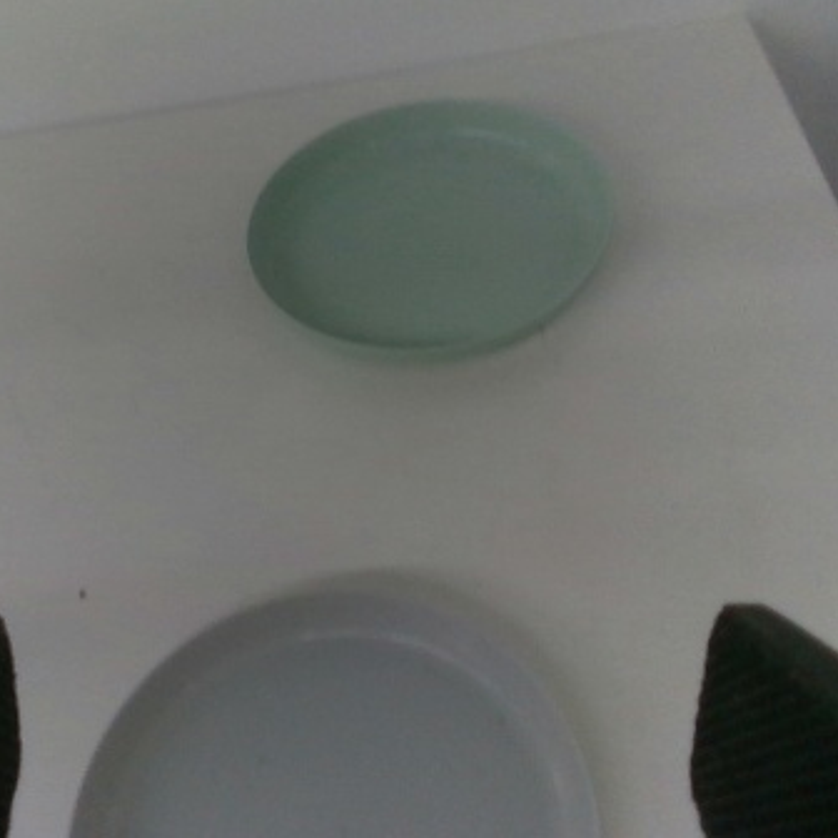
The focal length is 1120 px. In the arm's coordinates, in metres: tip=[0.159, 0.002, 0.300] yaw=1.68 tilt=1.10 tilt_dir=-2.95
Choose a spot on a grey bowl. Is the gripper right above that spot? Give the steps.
Grey bowl: at (335, 719)
Going straight down, the gripper lands: below the image
Offset right in the image ≈ -0.039 m
Offset up in the image ≈ 0.137 m
Image right, in the arm's axes = (cos(yaw), sin(yaw)) = (cos(1.68), sin(1.68)) = (-0.109, 0.994)
Image up, in the arm's axes = (-sin(yaw), cos(yaw)) = (-0.994, -0.109)
Move = offset right * image right + offset up * image up = -0.039 * (-0.109, 0.994) + 0.137 * (-0.994, -0.109) = (-0.132, -0.054) m
Goal = tip + move = (0.159, 0.002) + (-0.132, -0.054) = (0.027, -0.052) m
Distance to move = sqrt((-0.132)^2 + (-0.054)^2) = 0.143 m
Lined up (within 0.02 m)? 0.143 >= 0.02, so no
